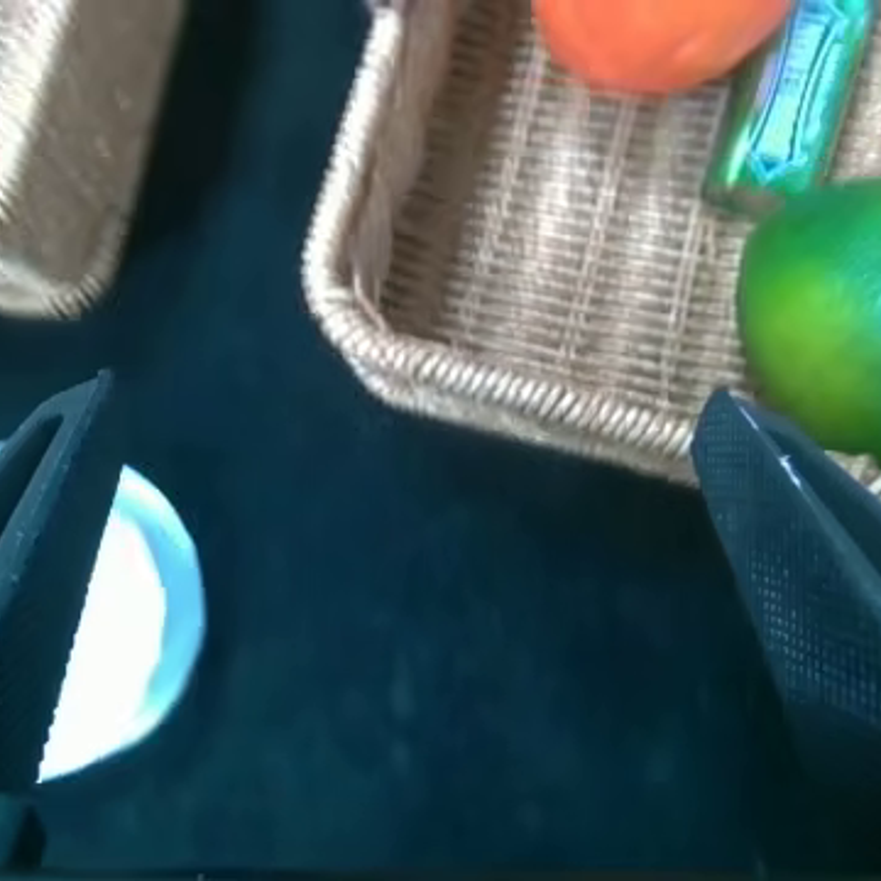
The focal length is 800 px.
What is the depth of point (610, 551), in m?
0.241
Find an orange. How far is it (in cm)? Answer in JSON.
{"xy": [644, 47], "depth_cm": 20.1}
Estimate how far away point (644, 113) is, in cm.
24.7
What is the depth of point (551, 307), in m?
0.246
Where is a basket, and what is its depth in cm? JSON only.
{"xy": [520, 253], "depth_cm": 24.9}
